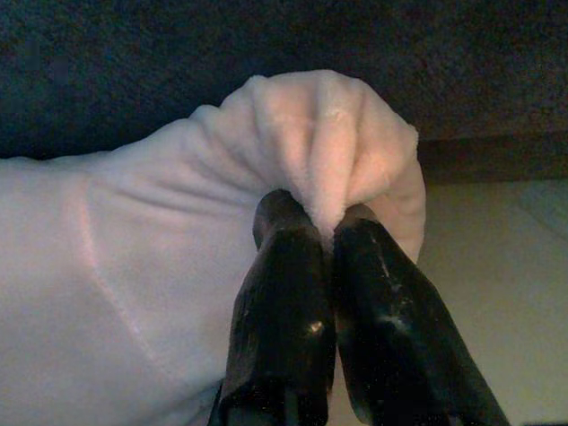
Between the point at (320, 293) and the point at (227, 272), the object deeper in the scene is the point at (227, 272).
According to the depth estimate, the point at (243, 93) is 10.3 centimetres from the camera.
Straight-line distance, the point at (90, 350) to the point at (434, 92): 13.1 centimetres.
